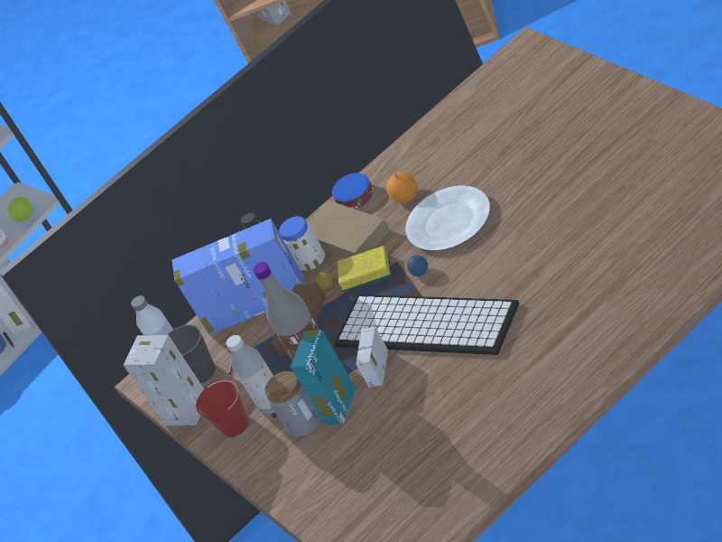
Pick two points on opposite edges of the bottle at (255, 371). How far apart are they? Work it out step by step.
True size ~ 5.7 cm
Opposite edges: (241, 381), (266, 365)
Size in pixels = sqrt((266 - 241)**2 + (381 - 365)**2) = 30 px
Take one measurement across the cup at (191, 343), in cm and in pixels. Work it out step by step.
True size ~ 11.8 cm
Opposite edges: (180, 326), (212, 375)
Size in pixels = sqrt((212 - 180)**2 + (375 - 326)**2) = 59 px
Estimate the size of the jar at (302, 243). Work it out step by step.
True size ~ 11.5 cm
Opposite edges: (288, 218), (315, 266)
Size in pixels = sqrt((315 - 288)**2 + (266 - 218)**2) = 55 px
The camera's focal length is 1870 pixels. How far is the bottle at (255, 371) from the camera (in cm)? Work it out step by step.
Distance = focal length * true size / size in pixels = 1870 * 5.7 / 30 = 355.3 cm
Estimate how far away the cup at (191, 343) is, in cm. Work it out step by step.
Distance = focal length * true size / size in pixels = 1870 * 11.8 / 59 = 374.0 cm
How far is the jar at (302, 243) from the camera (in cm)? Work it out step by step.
Distance = focal length * true size / size in pixels = 1870 * 11.5 / 55 = 391.0 cm
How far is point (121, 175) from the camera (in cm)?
403.7
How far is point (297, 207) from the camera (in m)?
4.365
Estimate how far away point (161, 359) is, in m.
3.606
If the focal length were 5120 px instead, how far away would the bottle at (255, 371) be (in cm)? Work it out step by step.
Distance = focal length * true size / size in pixels = 5120 * 5.7 / 30 = 972.8 cm
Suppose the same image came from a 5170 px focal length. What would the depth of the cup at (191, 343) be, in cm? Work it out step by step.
Distance = focal length * true size / size in pixels = 5170 * 11.8 / 59 = 1034.0 cm
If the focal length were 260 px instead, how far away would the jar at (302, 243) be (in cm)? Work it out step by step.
Distance = focal length * true size / size in pixels = 260 * 11.5 / 55 = 54.4 cm
